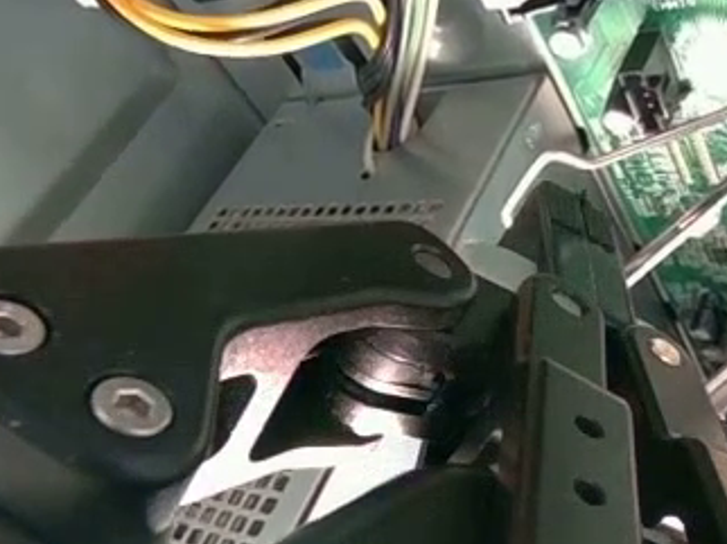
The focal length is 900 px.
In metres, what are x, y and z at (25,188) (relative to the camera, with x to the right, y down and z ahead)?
(-0.075, -0.019, 0.215)

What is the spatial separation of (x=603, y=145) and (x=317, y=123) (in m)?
0.076

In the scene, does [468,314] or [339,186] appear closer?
[468,314]

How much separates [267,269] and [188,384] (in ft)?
0.072

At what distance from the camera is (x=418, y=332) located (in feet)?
0.366

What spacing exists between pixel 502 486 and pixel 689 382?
1.75 inches

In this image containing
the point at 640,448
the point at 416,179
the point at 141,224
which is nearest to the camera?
the point at 640,448

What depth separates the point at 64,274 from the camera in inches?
3.46

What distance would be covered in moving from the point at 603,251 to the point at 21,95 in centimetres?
13.8

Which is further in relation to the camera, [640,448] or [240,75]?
[240,75]

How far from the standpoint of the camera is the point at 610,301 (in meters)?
0.131

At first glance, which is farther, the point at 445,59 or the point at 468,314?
the point at 445,59

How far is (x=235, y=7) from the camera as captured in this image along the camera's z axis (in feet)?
0.756

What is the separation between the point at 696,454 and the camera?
0.312ft

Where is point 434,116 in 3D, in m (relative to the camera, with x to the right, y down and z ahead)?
(0.017, -0.035, 0.205)

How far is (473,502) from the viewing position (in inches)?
3.31

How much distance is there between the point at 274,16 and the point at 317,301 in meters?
0.063

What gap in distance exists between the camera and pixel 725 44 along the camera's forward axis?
154 mm

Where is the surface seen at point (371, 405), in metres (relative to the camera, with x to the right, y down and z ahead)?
(0.001, 0.017, 0.112)

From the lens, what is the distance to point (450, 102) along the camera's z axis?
0.205 m

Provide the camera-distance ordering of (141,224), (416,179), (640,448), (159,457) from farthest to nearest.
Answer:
(141,224) > (416,179) > (640,448) > (159,457)

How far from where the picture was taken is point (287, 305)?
9.7 cm

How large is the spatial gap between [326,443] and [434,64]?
0.405 ft
